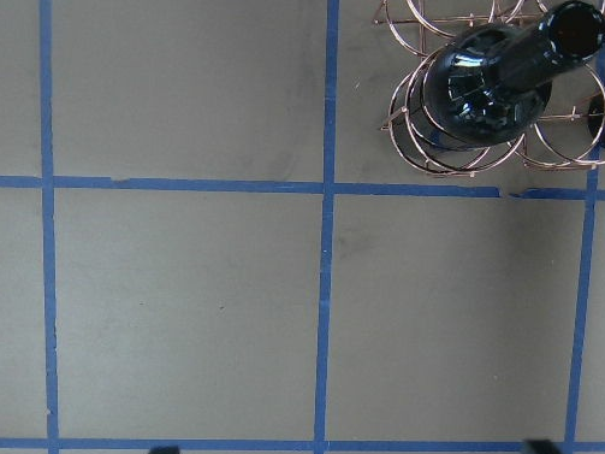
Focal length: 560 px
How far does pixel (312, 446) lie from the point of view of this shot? Pixel (312, 446) has a depth from the camera of 514 mm.
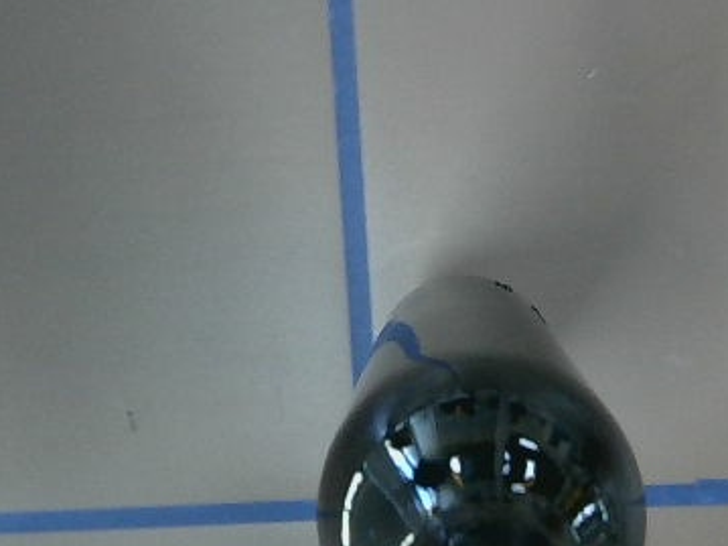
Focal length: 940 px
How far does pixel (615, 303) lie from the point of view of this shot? Pixel (615, 303) has a depth from the camera of 381 mm.
